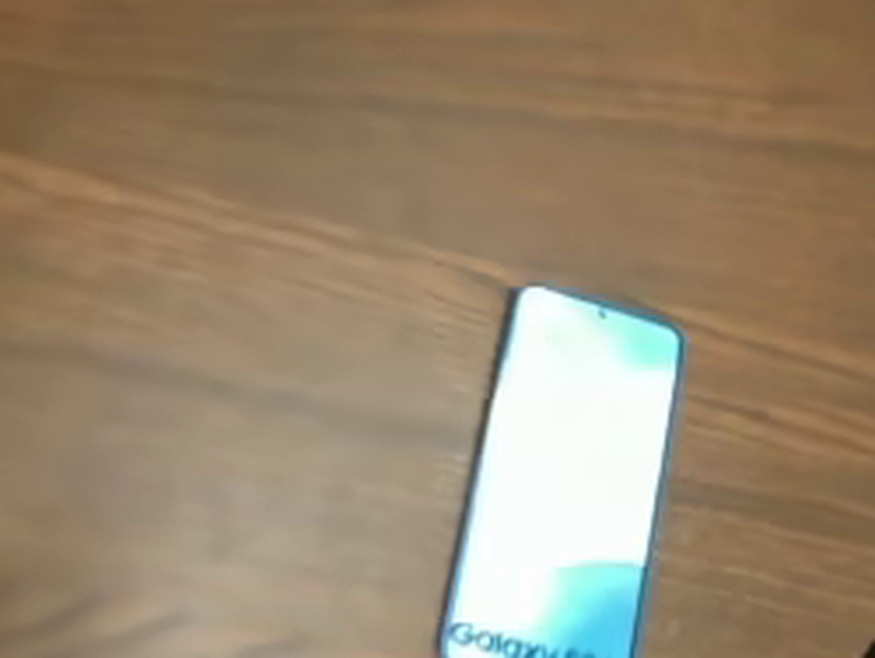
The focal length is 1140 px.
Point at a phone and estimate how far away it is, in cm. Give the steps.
Location: (575, 446)
Edge pixels: (475, 478), (657, 515)
Size in the image = √((657 - 475)² + (515 - 478)²) = 186 px
Actual size ≈ 7.5 cm
Depth = focal length × actual size / size in the image = 1140 × 7.5 / 186 = 46.0 cm
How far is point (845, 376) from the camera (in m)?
0.498
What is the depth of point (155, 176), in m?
0.462
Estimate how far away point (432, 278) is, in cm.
47.3
